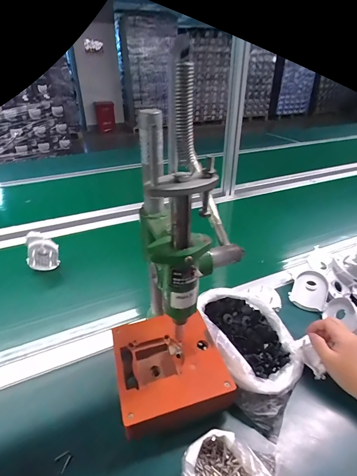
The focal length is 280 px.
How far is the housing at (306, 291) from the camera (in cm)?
59.3
